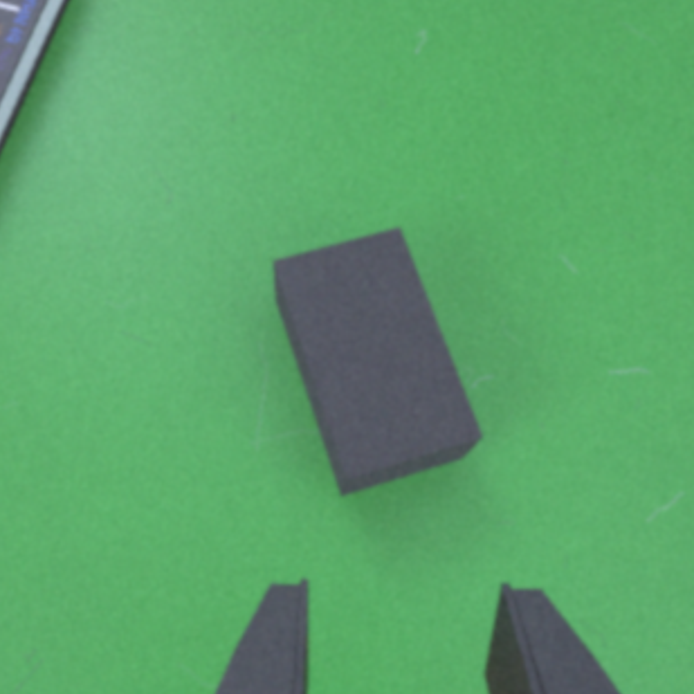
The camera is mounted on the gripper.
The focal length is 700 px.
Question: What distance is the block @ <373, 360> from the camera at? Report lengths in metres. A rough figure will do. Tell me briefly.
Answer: The estimated depth of the block @ <373, 360> from the camera is 0.18 m.

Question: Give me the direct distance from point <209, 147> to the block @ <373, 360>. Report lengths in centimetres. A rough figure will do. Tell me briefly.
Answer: distance from point <209, 147> to the block @ <373, 360> is roughly 10 cm

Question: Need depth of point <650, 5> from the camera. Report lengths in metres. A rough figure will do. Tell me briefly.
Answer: From the lens, point <650, 5> is about 0.26 m away.

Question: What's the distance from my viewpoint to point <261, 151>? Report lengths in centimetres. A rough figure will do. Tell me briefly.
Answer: Measured from the camera, point <261, 151> is 23 cm away.

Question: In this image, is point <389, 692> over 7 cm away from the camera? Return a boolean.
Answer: true

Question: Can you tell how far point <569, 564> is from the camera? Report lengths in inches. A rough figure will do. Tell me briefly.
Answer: Relative to the camera, point <569, 564> sits at a depth of 7 in.

